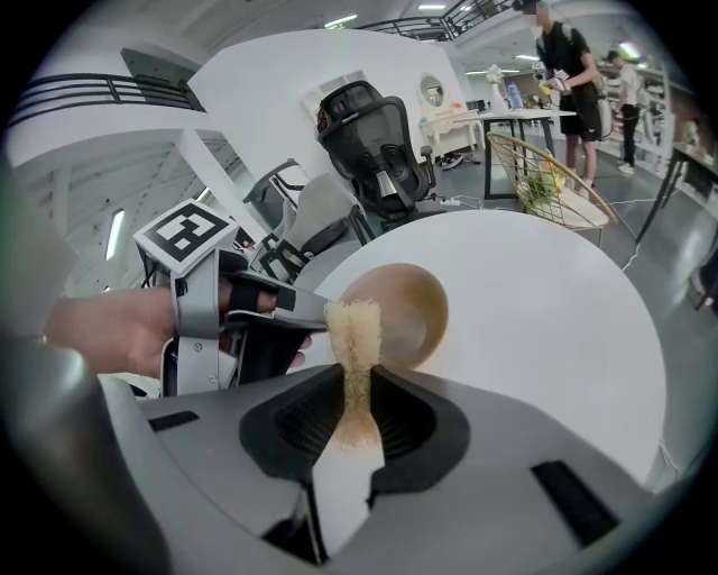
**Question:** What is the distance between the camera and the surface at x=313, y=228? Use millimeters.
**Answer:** Close to 954 mm.

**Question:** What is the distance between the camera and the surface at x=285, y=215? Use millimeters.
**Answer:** Close to 1016 mm.

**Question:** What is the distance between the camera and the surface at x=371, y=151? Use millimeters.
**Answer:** Close to 855 mm.

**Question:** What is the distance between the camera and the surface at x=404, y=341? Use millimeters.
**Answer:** Close to 162 mm.

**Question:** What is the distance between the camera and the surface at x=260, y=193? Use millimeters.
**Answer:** Close to 1462 mm.

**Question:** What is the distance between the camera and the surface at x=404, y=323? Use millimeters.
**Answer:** Close to 174 mm.

